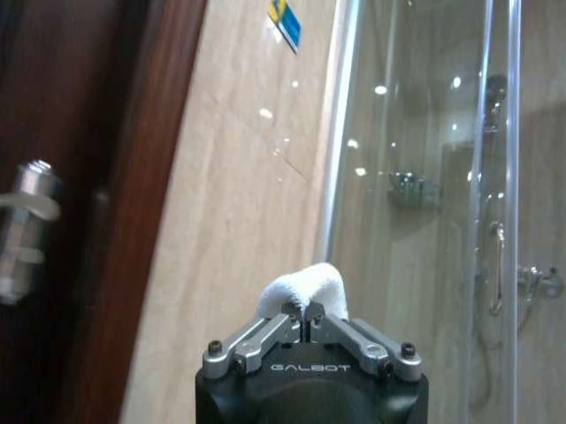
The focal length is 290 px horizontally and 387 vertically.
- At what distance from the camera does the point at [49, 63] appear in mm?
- roughly 396 mm
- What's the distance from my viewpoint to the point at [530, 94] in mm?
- roughly 1336 mm
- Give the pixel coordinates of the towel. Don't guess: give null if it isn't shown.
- [302, 288]
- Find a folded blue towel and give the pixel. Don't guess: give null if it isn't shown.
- null
